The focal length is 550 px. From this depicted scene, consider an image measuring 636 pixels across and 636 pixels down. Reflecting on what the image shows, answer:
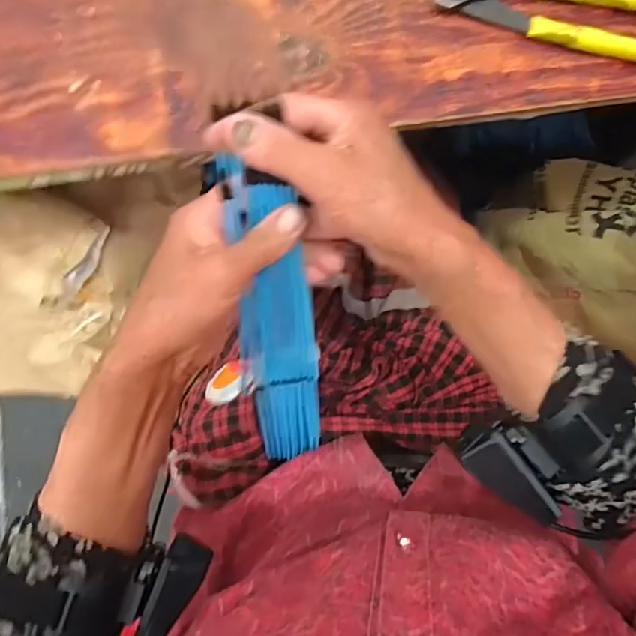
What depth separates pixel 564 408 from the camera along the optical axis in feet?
0.971

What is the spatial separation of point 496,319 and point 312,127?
0.146 meters

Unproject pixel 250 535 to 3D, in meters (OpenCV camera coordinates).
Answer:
(-0.051, 0.170, 0.461)

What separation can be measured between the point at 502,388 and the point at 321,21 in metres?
0.271

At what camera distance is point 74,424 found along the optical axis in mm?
324

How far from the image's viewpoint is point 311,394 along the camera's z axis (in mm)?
456

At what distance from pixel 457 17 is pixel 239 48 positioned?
151 mm

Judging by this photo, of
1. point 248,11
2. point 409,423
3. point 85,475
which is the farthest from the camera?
point 409,423

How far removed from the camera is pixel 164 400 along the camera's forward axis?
13.27 inches

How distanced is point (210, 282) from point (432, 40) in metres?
0.224

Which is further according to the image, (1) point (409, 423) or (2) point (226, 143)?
(1) point (409, 423)

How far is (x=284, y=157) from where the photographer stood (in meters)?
0.280

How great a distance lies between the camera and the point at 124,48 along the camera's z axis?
37.2cm

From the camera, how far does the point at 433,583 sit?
28.6 centimetres

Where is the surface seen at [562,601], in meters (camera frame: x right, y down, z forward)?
(0.136, 0.155, 0.307)

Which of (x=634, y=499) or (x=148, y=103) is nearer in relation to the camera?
(x=634, y=499)

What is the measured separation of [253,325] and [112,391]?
10.6cm

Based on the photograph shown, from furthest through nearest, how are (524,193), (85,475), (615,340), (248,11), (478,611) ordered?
(524,193) → (615,340) → (248,11) → (85,475) → (478,611)

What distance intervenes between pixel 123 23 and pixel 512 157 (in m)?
0.744

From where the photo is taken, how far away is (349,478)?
0.461 metres

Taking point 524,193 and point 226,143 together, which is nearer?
point 226,143

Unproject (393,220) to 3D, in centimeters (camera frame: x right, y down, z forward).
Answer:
(3.9, -5.0, 27.3)

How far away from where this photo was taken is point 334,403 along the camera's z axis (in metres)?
0.536
